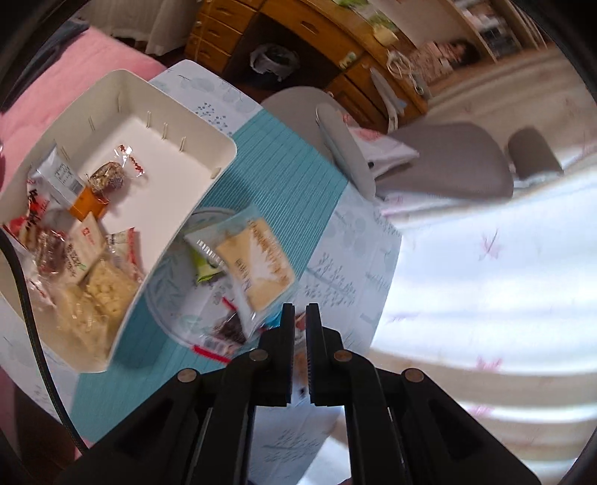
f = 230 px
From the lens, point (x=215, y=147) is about 10 inches away.
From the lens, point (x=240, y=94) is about 14 inches away.
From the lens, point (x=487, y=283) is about 12 inches away.
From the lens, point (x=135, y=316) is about 9 inches away.
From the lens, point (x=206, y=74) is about 12 inches away.
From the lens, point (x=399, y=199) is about 21 inches away.
